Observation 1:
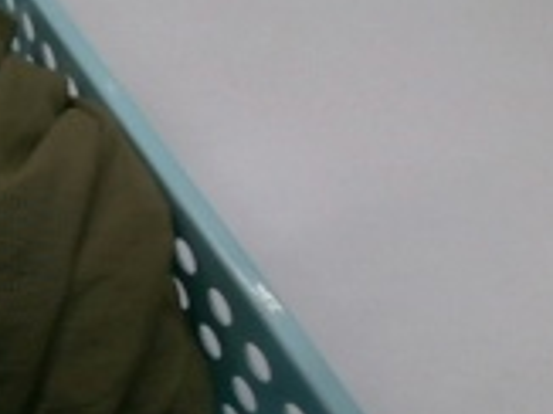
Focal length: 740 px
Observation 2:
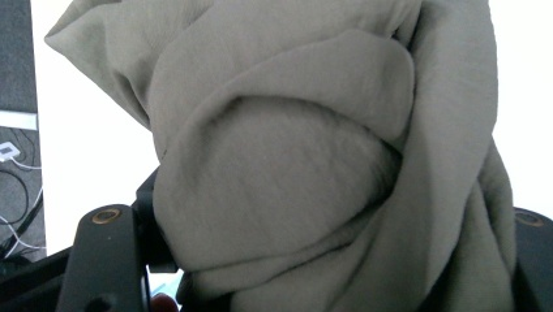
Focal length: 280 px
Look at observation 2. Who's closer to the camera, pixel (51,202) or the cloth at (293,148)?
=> cloth at (293,148)
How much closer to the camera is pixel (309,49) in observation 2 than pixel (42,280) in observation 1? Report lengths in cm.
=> 6.6
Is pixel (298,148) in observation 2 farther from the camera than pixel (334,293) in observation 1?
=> nope
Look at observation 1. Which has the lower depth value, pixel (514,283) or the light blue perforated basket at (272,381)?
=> light blue perforated basket at (272,381)
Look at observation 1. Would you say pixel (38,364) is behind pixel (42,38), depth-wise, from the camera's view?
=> nope
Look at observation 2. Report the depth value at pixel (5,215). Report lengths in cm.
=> 118.5
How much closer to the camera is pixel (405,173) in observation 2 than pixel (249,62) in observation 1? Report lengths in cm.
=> 24.3
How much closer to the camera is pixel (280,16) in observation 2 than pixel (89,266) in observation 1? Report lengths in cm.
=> 6.6
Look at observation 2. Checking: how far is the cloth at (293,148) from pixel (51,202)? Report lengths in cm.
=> 42.0
